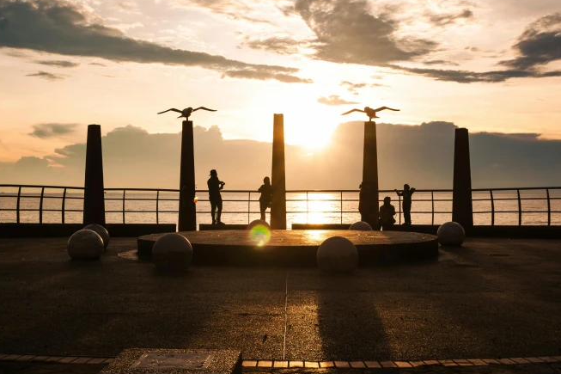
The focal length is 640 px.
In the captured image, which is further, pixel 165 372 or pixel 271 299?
pixel 271 299

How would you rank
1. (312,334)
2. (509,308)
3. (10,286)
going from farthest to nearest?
(10,286) > (509,308) > (312,334)

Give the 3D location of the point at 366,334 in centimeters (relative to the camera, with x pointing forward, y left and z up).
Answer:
(755, -101, -173)

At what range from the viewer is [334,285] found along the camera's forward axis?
37.5 ft

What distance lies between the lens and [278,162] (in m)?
26.1

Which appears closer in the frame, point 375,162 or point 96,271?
point 96,271

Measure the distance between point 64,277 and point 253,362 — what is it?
728 centimetres

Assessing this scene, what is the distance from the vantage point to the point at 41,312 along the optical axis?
29.4ft

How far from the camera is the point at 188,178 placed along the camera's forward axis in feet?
83.7

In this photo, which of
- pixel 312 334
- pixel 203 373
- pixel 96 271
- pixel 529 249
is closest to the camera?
pixel 203 373

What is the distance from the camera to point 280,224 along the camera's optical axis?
25977 mm

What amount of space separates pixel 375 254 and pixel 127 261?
5.82 m

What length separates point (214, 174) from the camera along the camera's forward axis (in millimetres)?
25446

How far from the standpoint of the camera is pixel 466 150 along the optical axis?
82.4 feet

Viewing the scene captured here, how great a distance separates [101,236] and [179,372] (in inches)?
558

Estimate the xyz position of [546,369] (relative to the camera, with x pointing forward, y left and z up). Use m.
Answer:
(6.08, -2.52, -1.73)

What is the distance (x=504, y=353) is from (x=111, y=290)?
669cm

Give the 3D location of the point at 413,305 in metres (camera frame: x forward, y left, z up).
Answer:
(9.44, -1.96, -1.74)

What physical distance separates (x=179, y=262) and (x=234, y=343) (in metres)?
6.32

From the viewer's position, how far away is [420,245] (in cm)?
1579

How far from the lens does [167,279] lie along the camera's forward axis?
12154 millimetres

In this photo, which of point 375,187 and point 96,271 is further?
point 375,187

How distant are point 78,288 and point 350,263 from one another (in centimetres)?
522
